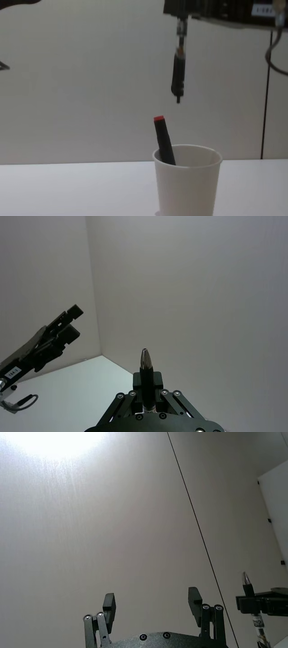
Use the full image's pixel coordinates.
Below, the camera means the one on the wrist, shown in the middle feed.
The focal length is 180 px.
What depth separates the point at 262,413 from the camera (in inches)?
14.41

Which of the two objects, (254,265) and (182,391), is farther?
(182,391)

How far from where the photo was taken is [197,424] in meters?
0.09

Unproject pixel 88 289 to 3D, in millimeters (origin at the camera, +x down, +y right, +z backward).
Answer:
(-170, -262, -856)

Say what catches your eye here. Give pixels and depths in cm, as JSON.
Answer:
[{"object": "held pen", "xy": [145, 371], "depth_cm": 14.3}]

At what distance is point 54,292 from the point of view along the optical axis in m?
0.76

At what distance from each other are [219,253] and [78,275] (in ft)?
2.13

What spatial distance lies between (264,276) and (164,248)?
0.832ft

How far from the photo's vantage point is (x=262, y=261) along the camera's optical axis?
0.30 m

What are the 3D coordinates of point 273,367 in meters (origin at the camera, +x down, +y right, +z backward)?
(0.081, 0.244, -0.328)

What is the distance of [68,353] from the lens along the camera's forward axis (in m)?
0.86

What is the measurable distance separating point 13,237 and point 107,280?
14.33 inches

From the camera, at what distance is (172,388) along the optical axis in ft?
1.89

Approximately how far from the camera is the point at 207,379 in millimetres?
459

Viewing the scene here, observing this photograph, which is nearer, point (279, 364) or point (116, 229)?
point (279, 364)

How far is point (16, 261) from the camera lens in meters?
0.65

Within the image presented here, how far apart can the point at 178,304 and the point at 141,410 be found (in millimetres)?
376
